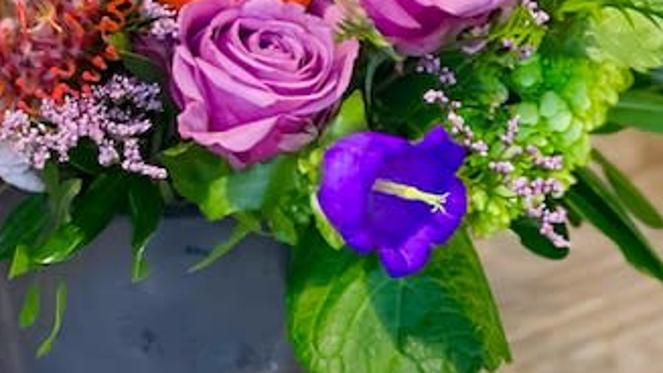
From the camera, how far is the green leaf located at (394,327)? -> 105.2 cm
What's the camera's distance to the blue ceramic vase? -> 113.3 cm
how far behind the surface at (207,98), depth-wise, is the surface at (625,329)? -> 29.0 cm
